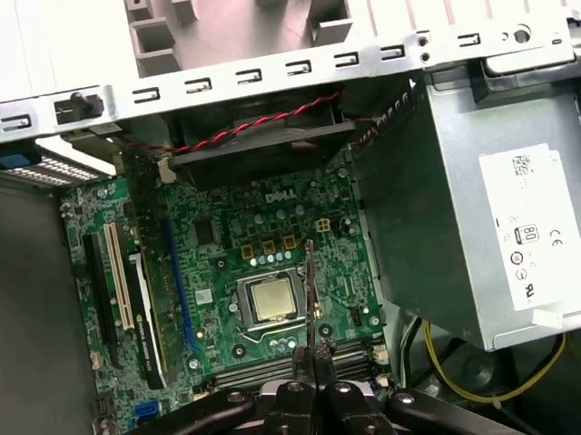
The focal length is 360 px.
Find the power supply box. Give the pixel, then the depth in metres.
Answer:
(472, 227), 0.175 metres

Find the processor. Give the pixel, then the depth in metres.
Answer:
(270, 301), 0.299 metres

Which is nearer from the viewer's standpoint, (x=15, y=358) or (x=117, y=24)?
(x=15, y=358)

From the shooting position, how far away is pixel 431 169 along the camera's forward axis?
7.43 inches

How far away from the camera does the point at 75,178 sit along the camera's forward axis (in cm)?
27.4

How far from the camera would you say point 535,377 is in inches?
10.02

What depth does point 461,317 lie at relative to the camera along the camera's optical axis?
188 millimetres

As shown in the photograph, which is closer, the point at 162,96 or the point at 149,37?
the point at 162,96

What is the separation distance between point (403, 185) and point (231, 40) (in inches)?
8.27

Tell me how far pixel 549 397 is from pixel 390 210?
0.622 feet

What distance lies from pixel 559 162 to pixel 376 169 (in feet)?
0.383

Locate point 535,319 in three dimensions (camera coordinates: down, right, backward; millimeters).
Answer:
(48, 120, -174)

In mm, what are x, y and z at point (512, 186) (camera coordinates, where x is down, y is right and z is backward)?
(-18, 110, -177)

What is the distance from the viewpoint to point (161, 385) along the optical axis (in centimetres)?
23.1

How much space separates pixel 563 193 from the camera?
0.585 feet

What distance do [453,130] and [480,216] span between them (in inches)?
1.74

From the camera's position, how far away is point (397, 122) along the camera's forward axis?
0.218m

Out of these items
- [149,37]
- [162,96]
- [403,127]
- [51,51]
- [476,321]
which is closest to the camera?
[162,96]

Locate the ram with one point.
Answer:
[310,291]

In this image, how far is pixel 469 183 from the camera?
0.176 m
